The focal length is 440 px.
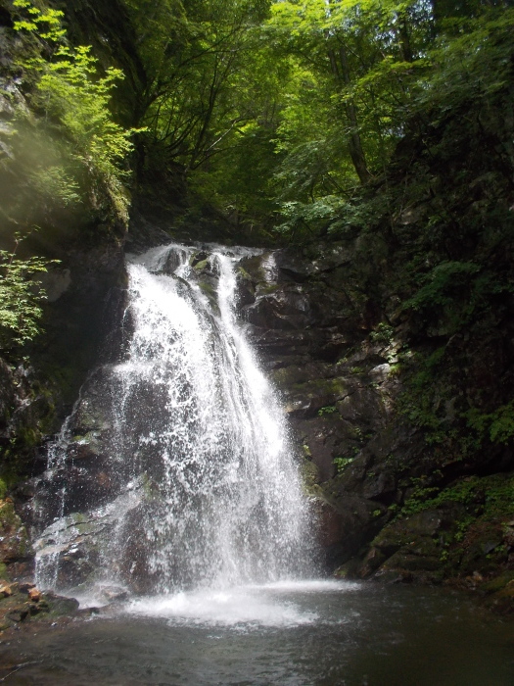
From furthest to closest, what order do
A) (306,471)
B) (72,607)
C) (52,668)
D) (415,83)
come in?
(415,83)
(306,471)
(72,607)
(52,668)

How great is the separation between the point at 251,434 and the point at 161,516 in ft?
7.97

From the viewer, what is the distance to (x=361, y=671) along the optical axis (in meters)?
3.93

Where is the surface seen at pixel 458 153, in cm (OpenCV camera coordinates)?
(492, -462, 1086)

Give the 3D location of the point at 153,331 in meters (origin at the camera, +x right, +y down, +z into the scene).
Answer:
(-2.30, -0.25, 9.86)

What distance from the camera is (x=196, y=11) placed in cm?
1588

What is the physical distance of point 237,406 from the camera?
923 centimetres

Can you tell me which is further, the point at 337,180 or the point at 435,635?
the point at 337,180

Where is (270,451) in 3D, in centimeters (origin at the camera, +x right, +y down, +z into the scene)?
(27, 216, 887)

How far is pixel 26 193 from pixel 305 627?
7810 mm

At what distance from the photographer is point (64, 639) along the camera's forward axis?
482cm

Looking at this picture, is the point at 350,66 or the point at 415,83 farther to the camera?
the point at 350,66

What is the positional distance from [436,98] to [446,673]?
1057 centimetres

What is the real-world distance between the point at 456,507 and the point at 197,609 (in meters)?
4.64

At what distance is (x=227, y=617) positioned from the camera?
5500 millimetres

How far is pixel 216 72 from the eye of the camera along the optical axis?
16.9 meters

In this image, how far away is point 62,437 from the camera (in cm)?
794

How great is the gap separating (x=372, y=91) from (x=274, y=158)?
5321 mm

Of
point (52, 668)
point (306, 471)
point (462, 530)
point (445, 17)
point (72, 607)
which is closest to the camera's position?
point (52, 668)

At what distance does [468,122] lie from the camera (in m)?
10.7

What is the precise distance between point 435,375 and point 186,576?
6.09m

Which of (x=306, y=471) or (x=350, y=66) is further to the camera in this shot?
(x=350, y=66)

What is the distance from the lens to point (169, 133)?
63.0 ft
